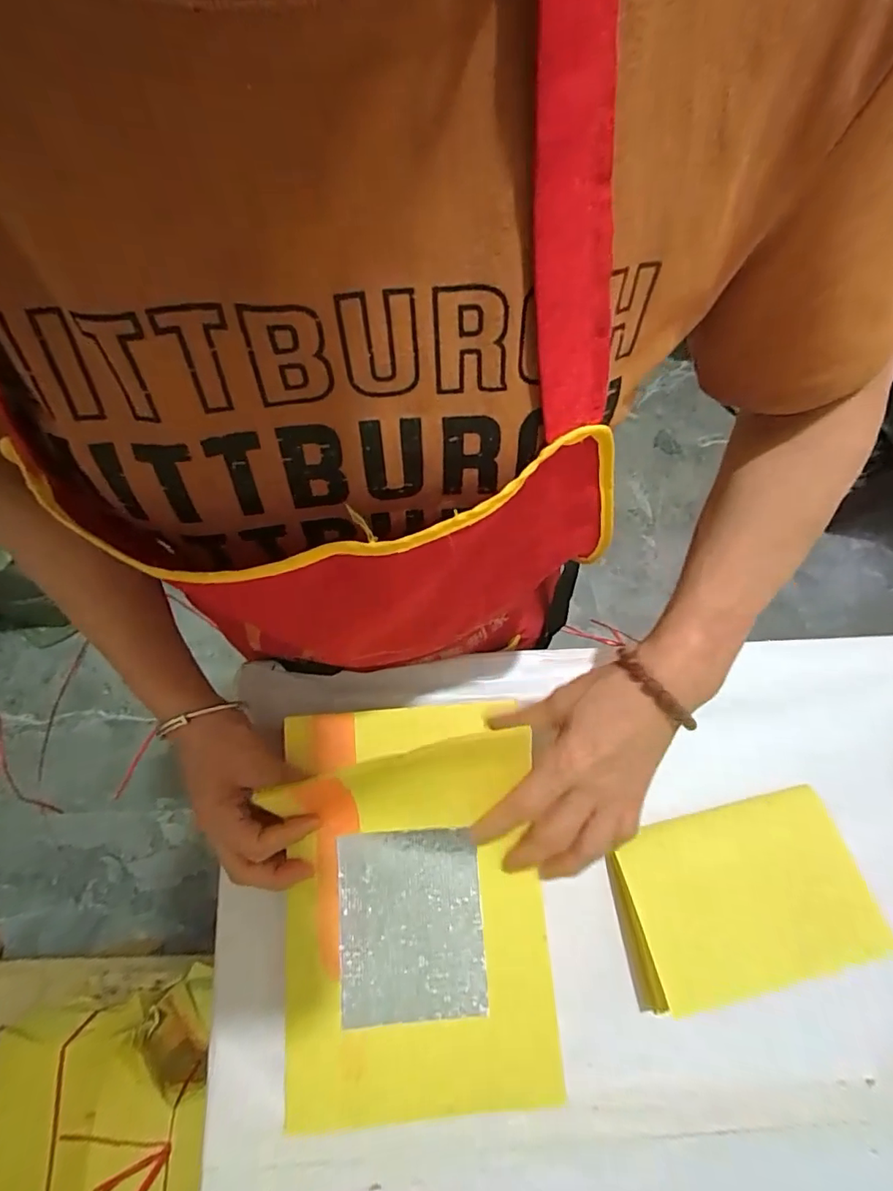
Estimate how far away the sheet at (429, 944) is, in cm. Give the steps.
Endpoints: (388, 708), (426, 1120)
Real size ≈ 25.0 cm
Size in the image = sqrt((426 - 388)^2 + (1120 - 708)^2) = 414 px
Focal length ≈ 530 px
Distance = focal length * real size / size in the image = 530 * 25.0 / 414 = 32.0 cm
